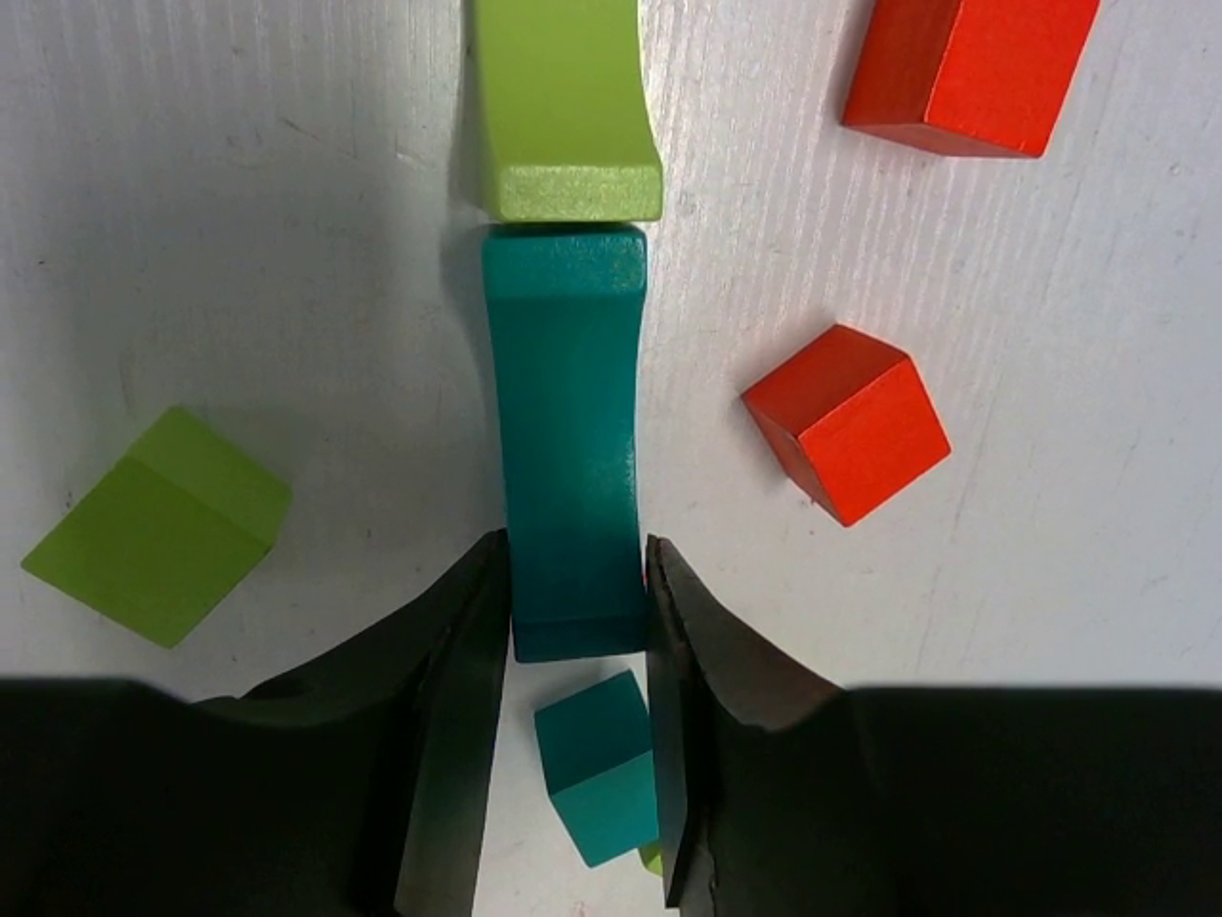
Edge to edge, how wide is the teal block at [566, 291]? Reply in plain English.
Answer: 2.2 centimeters wide.
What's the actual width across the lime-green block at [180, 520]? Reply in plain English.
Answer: Somewhere near 3.3 centimeters.
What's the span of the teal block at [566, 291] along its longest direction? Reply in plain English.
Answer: About 7.4 centimeters, I think.
